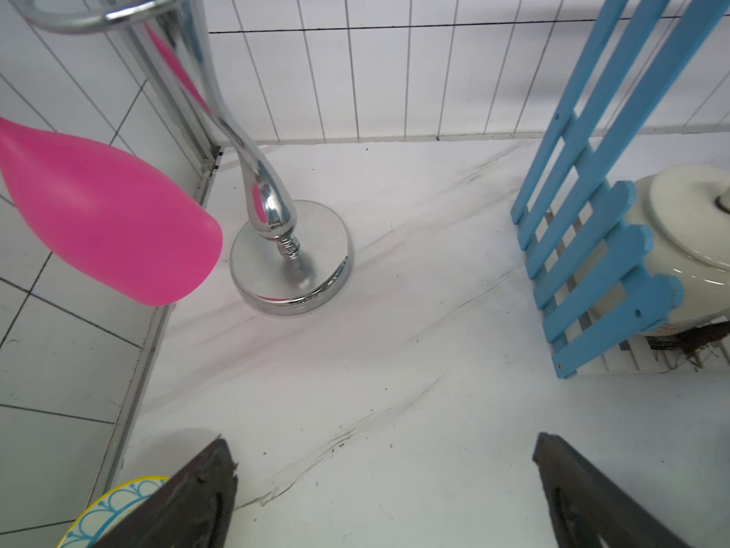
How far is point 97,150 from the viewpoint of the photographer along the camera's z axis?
7.11 inches

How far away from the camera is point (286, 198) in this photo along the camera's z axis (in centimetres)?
29.9

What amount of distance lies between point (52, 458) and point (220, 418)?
143 millimetres

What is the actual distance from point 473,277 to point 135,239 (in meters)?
0.319

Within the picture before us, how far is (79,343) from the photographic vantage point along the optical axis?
313mm

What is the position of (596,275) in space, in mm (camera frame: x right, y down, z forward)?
(183, 1, 236)

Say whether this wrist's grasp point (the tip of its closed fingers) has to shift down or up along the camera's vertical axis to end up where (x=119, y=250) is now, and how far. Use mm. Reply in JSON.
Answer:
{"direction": "up", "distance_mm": 64}

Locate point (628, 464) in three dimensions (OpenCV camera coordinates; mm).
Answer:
(236, 160, 265)

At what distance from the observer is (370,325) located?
0.340 metres

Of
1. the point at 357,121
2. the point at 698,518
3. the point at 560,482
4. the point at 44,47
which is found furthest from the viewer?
the point at 357,121

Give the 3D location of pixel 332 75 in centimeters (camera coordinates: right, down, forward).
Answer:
(-4.4, -25.7, 42.5)

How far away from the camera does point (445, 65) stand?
41.8 centimetres

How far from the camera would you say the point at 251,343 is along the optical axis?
338 mm

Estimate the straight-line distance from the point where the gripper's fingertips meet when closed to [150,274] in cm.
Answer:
19.4

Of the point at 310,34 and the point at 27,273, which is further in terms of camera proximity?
the point at 310,34

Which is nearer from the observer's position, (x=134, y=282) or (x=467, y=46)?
(x=134, y=282)

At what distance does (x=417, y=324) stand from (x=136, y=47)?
44.4 cm

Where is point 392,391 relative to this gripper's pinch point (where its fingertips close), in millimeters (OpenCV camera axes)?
(24, 60, 212)

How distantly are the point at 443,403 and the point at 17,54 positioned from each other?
49.1 centimetres

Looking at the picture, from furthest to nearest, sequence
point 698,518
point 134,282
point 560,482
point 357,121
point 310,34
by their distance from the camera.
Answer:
1. point 357,121
2. point 310,34
3. point 698,518
4. point 134,282
5. point 560,482

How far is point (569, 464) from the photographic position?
0.251 feet

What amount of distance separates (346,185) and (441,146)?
159 mm

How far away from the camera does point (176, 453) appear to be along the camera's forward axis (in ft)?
0.963

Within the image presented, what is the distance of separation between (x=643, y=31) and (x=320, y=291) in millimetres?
318

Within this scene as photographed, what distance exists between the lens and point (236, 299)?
1.192 ft

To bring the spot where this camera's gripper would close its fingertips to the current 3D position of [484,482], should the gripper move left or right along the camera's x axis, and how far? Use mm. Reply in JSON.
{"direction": "right", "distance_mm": 102}

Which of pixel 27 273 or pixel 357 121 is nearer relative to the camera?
pixel 27 273
